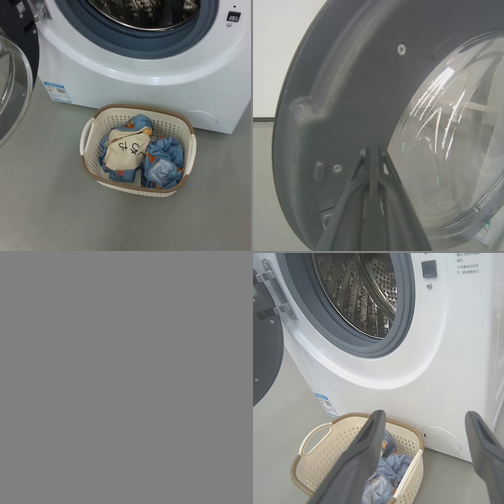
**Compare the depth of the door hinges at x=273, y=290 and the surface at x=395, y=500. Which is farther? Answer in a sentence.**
Comparing how far the door hinges at x=273, y=290 and the surface at x=395, y=500 are from the camera, the farther is the door hinges at x=273, y=290.

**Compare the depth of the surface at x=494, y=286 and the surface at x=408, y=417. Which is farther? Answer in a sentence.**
Comparing how far the surface at x=494, y=286 and the surface at x=408, y=417 are from the camera, the farther is the surface at x=408, y=417.

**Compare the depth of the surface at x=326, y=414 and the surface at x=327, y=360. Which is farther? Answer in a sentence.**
Comparing how far the surface at x=326, y=414 and the surface at x=327, y=360 are from the camera, the farther is the surface at x=326, y=414.

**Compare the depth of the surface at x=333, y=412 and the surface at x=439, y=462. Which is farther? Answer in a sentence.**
Comparing how far the surface at x=333, y=412 and the surface at x=439, y=462 are from the camera, the farther is the surface at x=333, y=412.

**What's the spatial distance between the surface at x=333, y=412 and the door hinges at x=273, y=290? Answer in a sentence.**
The distance from the surface at x=333, y=412 to the door hinges at x=273, y=290 is 40.8 centimeters.

